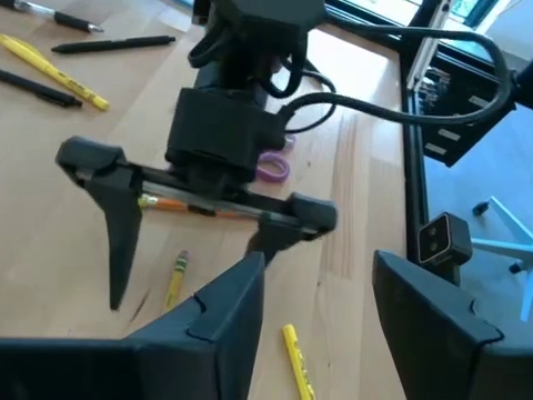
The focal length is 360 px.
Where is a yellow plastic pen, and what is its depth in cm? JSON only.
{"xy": [18, 46], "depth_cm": 37.6}
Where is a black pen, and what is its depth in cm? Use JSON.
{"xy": [57, 98], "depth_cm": 35.9}
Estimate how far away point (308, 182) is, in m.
0.40
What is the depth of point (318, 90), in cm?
51.0
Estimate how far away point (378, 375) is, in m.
0.30
